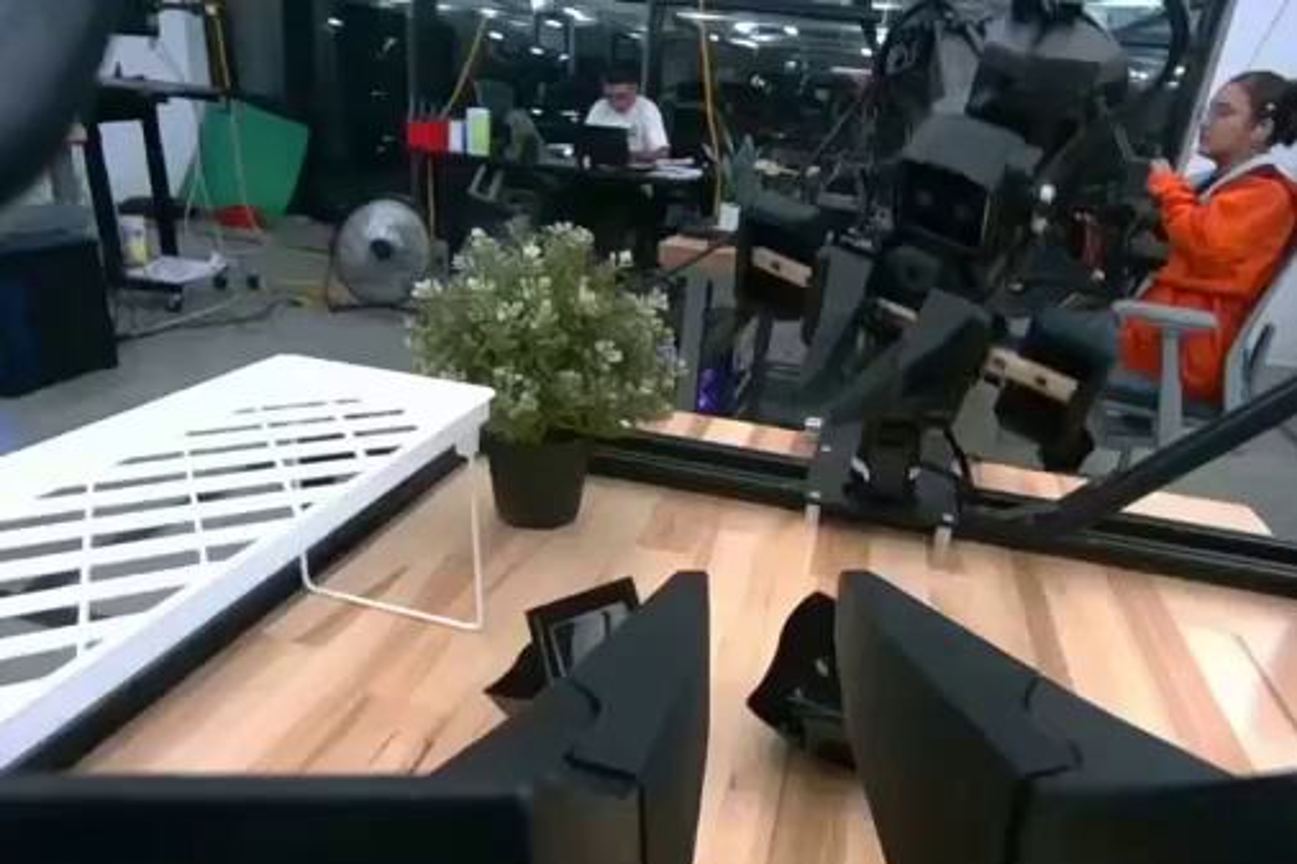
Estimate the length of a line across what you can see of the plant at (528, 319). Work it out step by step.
True size ≈ 16.6 cm
Edge pixels: (457, 256), (643, 422)
Size in pixels = √((643 - 457)² + (422 - 256)²) = 249 px
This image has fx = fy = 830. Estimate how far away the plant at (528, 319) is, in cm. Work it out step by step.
Depth = focal length × true size / size in pixels = 830 × 16.6 / 249 = 55.3 cm
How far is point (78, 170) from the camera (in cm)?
309.3
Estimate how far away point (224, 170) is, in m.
3.932
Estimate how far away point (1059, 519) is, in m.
0.641
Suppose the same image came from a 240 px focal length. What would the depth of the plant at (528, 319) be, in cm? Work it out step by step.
Depth = focal length × true size / size in pixels = 240 × 16.6 / 249 = 16.0 cm
